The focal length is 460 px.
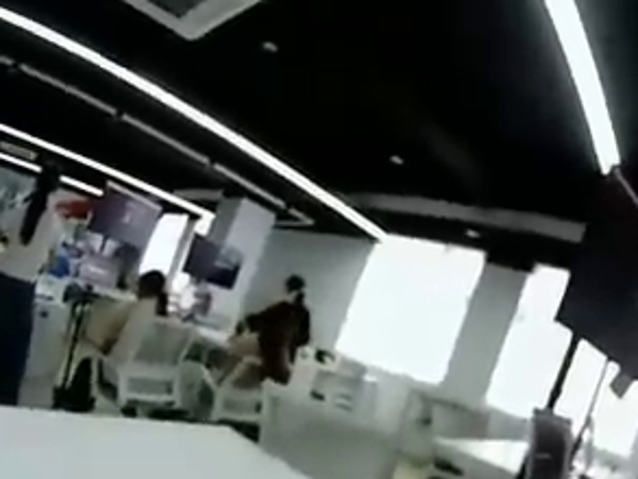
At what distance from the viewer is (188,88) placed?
409.5 centimetres

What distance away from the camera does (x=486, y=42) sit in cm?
245.2

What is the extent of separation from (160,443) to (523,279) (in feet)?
14.770

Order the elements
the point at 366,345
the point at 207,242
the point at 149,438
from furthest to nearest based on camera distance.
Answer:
the point at 366,345 → the point at 207,242 → the point at 149,438

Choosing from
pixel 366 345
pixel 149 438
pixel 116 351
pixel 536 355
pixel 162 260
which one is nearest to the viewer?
pixel 149 438

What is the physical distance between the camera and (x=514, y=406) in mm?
4083

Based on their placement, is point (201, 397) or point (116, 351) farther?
point (201, 397)

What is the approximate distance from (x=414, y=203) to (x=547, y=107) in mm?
2216

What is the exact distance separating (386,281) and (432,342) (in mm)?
1035

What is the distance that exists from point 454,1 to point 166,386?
2.744 m

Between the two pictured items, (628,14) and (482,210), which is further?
(482,210)

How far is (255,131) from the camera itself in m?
4.669

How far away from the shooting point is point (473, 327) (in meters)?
4.736

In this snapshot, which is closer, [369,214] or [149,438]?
[149,438]

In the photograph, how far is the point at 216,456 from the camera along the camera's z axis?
38.65 inches

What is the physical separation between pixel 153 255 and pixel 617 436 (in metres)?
6.103

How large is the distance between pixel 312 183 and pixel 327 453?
394.9cm

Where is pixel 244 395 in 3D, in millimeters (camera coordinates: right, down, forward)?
(-512, 965, 2885)

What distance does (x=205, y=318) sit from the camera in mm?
3947

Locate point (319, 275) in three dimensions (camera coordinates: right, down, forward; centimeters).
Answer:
(0.5, 47.6, 619.3)

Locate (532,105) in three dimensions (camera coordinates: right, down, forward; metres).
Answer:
(1.298, -0.967, 2.768)

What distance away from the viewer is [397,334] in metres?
5.242

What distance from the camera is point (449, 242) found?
5336mm
